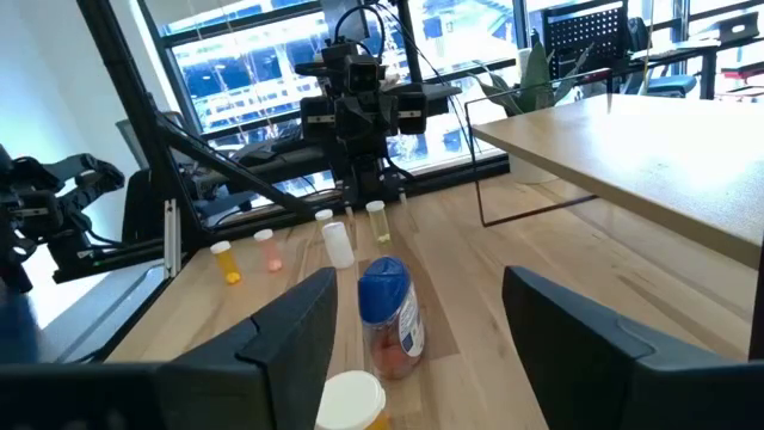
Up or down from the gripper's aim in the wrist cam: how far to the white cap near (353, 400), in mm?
Down by 133 millimeters.
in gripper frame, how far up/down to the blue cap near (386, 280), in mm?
Down by 103 millimeters.
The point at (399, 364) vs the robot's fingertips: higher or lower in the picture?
Lower.
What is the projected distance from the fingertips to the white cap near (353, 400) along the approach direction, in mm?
85 millimeters.
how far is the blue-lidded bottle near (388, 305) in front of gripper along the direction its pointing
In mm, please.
167 millimeters.
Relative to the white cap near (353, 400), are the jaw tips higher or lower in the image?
Higher.
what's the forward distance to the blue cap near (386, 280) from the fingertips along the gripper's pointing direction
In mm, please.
179 millimeters.
